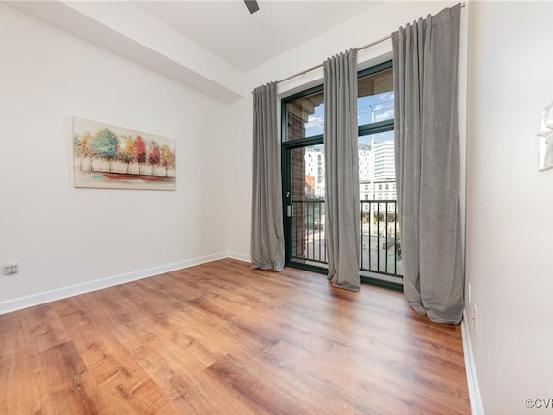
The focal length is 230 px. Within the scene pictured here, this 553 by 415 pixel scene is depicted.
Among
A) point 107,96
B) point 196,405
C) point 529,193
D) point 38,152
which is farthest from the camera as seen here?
point 107,96

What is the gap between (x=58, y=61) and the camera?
2.33 metres

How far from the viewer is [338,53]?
273cm

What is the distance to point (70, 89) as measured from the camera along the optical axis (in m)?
2.41

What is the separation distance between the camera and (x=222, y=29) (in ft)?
9.35

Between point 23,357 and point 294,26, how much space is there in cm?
394

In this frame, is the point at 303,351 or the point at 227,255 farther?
the point at 227,255

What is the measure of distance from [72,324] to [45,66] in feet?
8.22

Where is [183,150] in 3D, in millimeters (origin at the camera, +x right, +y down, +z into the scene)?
(-1427, -867, 3445)

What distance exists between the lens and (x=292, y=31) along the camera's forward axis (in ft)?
9.42

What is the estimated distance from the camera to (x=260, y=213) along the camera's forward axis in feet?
11.3

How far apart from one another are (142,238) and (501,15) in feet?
11.9

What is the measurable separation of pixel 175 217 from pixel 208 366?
95.5 inches

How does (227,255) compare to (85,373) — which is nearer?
(85,373)

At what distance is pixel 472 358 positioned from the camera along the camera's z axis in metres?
1.30

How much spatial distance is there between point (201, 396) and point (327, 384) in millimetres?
669

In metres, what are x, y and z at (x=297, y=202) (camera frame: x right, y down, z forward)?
(0.33, -0.08, 3.50)

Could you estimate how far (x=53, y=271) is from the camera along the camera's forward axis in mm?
2324

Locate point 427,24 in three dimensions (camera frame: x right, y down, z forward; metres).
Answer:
(1.37, -1.66, 2.06)

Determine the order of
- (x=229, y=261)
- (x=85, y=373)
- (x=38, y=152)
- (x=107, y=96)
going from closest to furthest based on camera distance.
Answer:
(x=85, y=373) < (x=38, y=152) < (x=107, y=96) < (x=229, y=261)

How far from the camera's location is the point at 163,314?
201 cm

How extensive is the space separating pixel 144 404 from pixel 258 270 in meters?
2.27
